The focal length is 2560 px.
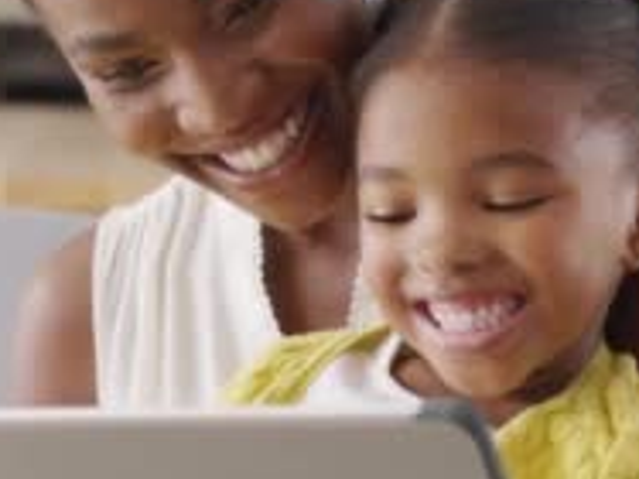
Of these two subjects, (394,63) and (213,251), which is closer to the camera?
(394,63)

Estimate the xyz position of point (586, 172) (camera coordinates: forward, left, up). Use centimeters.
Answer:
(130, -13, 3)

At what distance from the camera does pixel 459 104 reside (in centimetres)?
129

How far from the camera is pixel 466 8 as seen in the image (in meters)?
1.33

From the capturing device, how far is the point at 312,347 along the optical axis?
149 cm

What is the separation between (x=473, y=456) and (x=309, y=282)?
58 cm

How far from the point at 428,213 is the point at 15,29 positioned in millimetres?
6869

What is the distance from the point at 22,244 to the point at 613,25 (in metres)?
0.95

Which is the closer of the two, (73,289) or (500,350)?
(500,350)

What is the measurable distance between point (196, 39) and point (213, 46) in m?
0.01

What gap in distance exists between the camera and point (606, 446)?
125 cm

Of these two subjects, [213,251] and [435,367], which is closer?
[435,367]

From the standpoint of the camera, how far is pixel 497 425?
1.34m

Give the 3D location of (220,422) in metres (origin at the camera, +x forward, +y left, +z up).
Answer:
(1.09, 0.04, -0.08)

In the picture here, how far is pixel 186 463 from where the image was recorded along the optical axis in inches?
43.9

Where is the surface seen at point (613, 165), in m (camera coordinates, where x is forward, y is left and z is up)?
(1.33, -0.15, 0.04)

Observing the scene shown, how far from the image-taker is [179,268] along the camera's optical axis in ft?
5.46

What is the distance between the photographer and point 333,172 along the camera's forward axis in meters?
1.51

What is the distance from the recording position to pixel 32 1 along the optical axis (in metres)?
1.50

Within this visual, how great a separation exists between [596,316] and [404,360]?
14cm

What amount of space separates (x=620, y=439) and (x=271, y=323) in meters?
0.41
